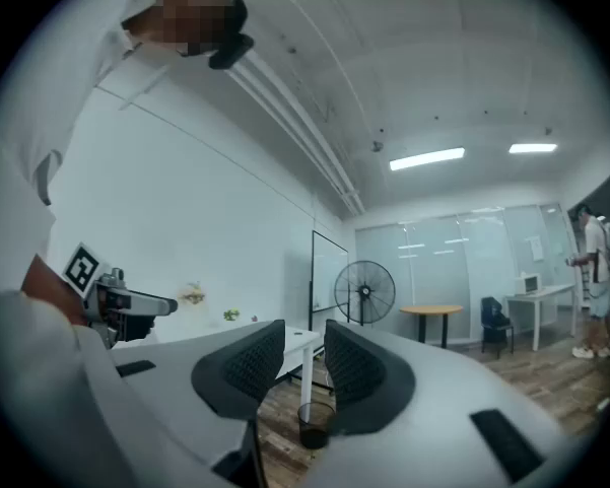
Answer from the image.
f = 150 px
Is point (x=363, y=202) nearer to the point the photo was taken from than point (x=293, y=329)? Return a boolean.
false
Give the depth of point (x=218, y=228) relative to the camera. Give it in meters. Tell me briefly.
Maybe 1.11 meters.
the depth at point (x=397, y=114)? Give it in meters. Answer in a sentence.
It's 1.91 meters away.
